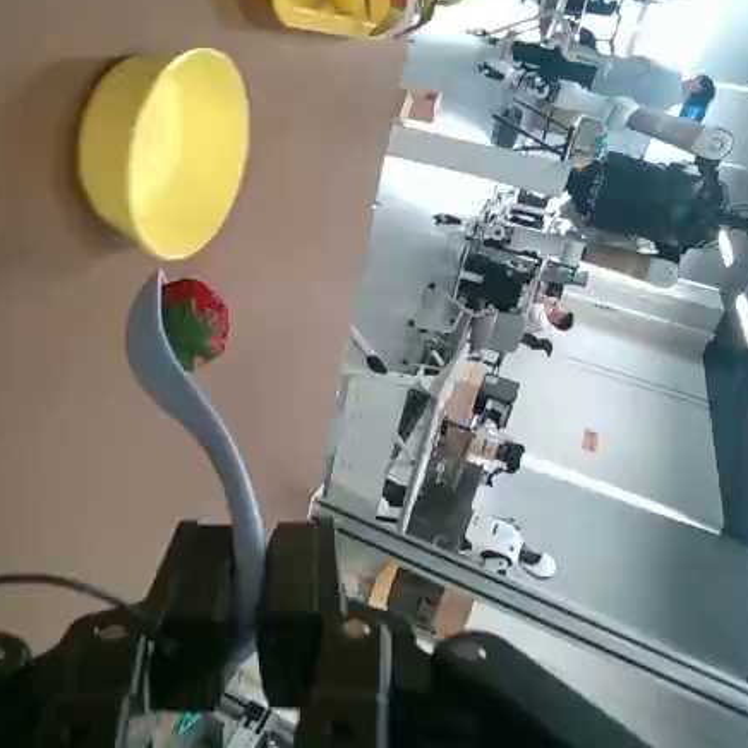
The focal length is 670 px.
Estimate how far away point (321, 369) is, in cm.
91.7
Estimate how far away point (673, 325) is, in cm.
700.1
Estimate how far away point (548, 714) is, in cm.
8.6
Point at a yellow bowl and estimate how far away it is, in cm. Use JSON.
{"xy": [162, 151], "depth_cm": 41.8}
